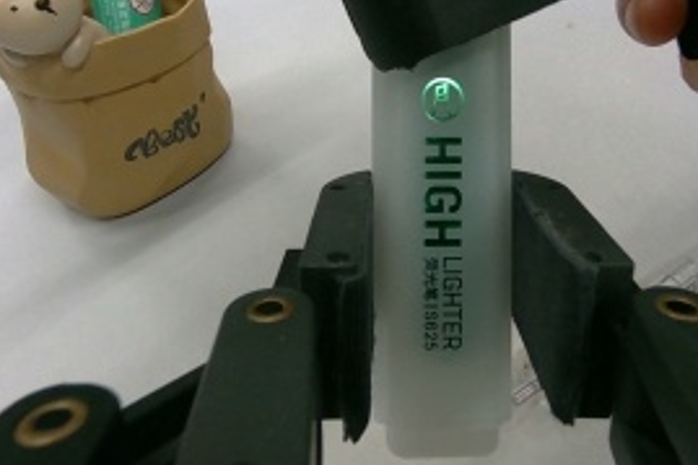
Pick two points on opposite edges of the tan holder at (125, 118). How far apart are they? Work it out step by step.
Real span ≈ 7.9 cm
Edges: (26, 148), (212, 49)
Apparent span = sqrt((212 - 26)^2 + (148 - 49)^2) = 211 px
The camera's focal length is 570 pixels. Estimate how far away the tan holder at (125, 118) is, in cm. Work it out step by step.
Distance from the camera = focal length * real span / apparent span = 570 * 7.9 / 211 = 21.3 cm
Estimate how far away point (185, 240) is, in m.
0.226
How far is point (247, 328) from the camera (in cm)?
6.1
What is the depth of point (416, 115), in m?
0.084
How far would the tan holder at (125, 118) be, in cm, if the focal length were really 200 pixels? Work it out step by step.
Distance from the camera = focal length * real span / apparent span = 200 * 7.9 / 211 = 7.5 cm
